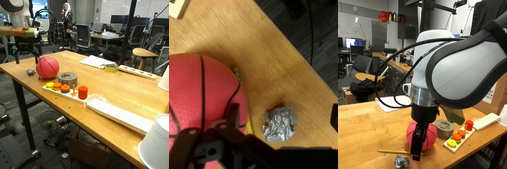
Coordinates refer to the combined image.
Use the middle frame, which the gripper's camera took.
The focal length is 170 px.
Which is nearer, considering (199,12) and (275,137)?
(199,12)

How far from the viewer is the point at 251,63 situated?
0.220 metres

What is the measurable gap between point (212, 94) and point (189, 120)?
0.087 feet

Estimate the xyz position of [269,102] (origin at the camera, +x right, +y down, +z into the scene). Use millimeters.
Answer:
(22, 25, 238)

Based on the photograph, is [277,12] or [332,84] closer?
[277,12]

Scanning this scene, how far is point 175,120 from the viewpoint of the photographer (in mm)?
123

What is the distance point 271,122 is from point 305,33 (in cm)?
95.6

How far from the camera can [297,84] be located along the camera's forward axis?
229mm

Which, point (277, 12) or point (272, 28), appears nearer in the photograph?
point (272, 28)

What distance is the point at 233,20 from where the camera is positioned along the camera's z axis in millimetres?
203

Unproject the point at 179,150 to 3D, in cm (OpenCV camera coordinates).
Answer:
(-3.9, 3.5, 9.1)

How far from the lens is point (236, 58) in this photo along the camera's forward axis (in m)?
0.218

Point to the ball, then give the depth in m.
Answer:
[182,93], 0.130 m

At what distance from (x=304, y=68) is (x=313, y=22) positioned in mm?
937

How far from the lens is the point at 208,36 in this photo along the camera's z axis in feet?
0.686

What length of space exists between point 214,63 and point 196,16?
79 mm

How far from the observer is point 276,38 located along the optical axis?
21.0 centimetres

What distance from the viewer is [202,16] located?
20.2 cm
